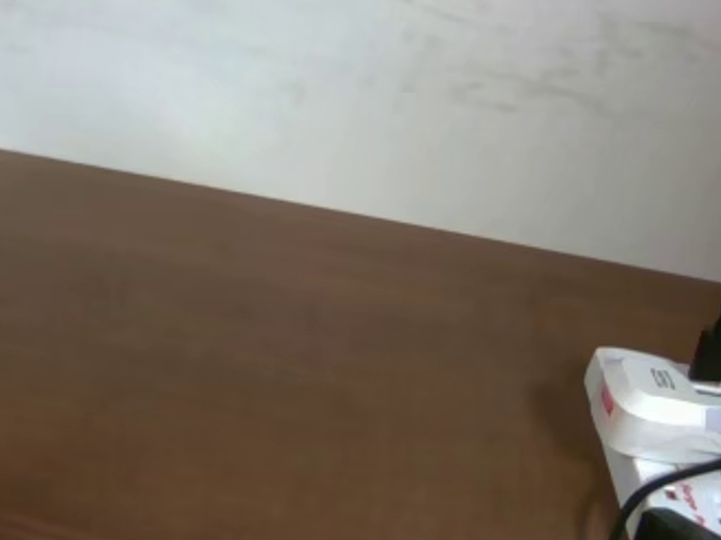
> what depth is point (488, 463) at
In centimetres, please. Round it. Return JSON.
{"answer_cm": 38}
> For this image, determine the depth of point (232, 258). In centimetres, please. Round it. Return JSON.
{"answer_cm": 52}
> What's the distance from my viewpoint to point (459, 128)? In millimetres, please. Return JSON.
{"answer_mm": 591}
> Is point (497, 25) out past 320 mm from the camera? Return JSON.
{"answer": true}
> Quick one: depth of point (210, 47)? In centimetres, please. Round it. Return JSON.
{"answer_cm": 57}
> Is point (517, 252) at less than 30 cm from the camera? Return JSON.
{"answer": false}
